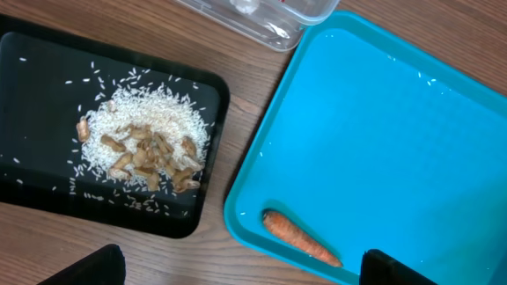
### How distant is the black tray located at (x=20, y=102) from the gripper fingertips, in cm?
about 35.1 cm

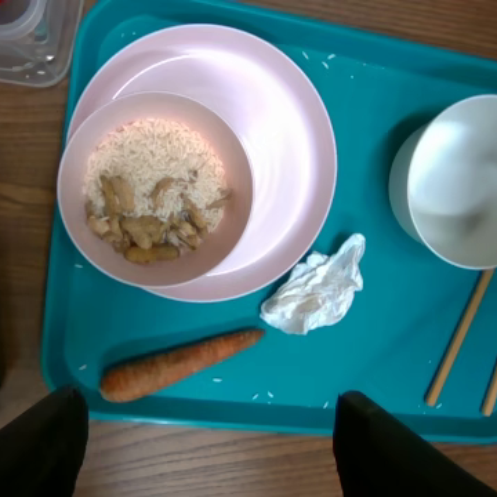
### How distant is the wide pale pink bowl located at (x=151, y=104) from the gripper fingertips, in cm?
about 22.8 cm

